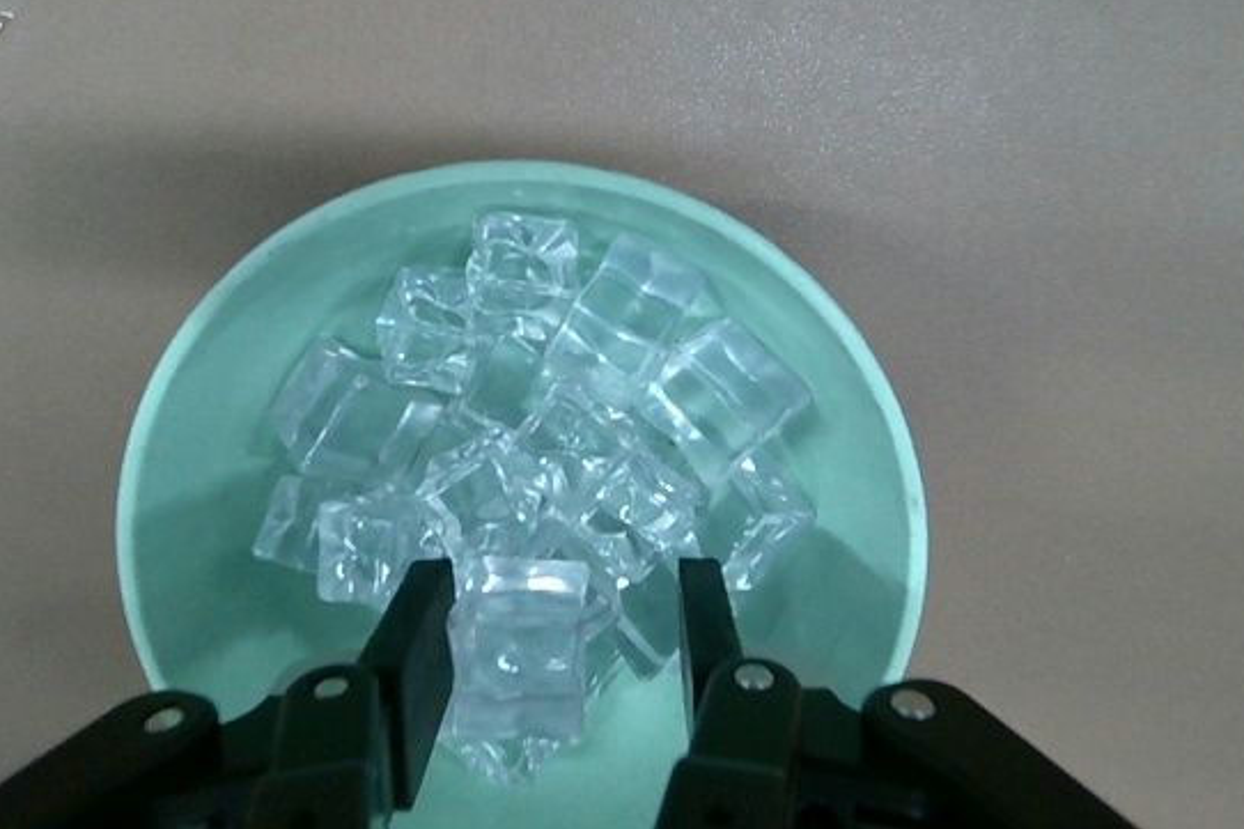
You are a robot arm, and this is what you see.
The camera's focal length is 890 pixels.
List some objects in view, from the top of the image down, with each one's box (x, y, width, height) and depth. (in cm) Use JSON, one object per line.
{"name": "clear ice cube", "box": [466, 211, 115, 133], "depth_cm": 16.2}
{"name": "clear ice cube", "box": [546, 234, 159, 172], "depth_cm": 16.3}
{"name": "clear ice cube", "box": [376, 269, 104, 126], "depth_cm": 16.6}
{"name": "clear ice cube", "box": [638, 319, 172, 166], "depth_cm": 16.4}
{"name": "clear ice cube", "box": [269, 335, 112, 124], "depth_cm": 16.7}
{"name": "clear ice cube", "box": [457, 338, 87, 91], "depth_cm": 17.0}
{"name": "clear ice cube", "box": [510, 386, 123, 131], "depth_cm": 17.0}
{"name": "clear ice cube", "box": [418, 429, 121, 131], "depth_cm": 16.9}
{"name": "clear ice cube", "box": [597, 448, 110, 112], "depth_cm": 16.9}
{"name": "clear ice cube", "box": [695, 452, 120, 140], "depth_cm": 16.9}
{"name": "clear ice cube", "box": [252, 475, 104, 97], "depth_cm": 17.0}
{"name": "clear ice cube", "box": [317, 496, 126, 113], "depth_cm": 16.9}
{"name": "clear ice cube", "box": [445, 558, 145, 184], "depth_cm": 15.9}
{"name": "clear ice cube", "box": [615, 560, 64, 117], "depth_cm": 17.3}
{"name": "clear ice cube", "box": [583, 627, 41, 78], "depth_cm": 17.5}
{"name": "clear ice cube", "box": [443, 737, 117, 48], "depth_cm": 17.1}

